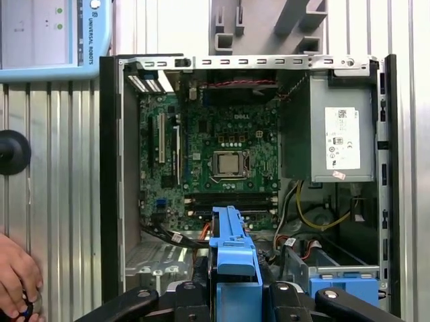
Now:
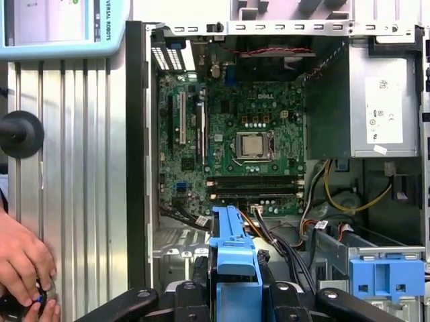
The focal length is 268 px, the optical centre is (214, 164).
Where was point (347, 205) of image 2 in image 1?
[319, 221]
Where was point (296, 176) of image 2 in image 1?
[270, 193]
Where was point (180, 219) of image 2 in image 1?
[157, 236]
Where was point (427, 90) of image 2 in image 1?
[382, 119]
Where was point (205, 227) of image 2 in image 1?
[181, 244]
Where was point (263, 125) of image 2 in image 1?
[239, 144]
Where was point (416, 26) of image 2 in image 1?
[370, 60]
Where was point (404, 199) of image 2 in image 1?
[361, 221]
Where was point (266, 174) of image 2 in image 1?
[242, 191]
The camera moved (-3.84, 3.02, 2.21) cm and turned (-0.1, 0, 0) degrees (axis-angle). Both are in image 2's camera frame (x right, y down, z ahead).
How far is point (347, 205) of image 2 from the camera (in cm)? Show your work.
Match in image 1: (319, 221)
Lens distortion: small
Corrected for the turn = (319, 221) rotated by (0.1, 0, 0) degrees = (319, 221)
Parallax in x = 319 - 347 = -28 px
Pixels from centre = 319 - 214 = 105 px
Depth = (focal length * move right - pixels from centre * move ahead) / parallax = (268 * (-3.84) - 105 * 2.21) / (-28) = (-1029.12 - 232.05) / (-28) = -1261.17 / (-28) = 45.0 cm
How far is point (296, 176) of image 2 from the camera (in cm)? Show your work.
Match in image 1: (270, 193)
Lens distortion: small
Corrected for the turn = (270, 193) rotated by (0.1, 0, 0) degrees = (270, 193)
Parallax in x = 270 - 296 = -26 px
Pixels from centre = 270 - 214 = 56 px
Depth = (focal length * move right - pixels from centre * move ahead) / parallax = (268 * (-3.84) - 56 * 2.21) / (-26) = (-1029.12 - 123.76) / (-26) = -1152.88 / (-26) = 44.3 cm
